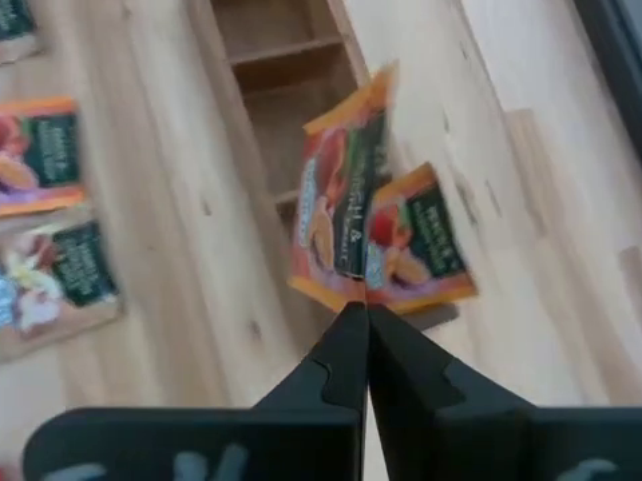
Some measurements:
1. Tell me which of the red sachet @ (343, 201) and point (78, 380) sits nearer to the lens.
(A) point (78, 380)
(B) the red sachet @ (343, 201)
B
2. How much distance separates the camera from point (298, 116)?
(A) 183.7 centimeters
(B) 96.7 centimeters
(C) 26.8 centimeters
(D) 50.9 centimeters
C
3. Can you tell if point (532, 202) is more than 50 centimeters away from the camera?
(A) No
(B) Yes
A
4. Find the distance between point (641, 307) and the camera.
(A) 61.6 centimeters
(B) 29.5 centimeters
B
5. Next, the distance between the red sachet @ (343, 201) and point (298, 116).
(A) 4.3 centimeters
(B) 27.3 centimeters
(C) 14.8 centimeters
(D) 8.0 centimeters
C
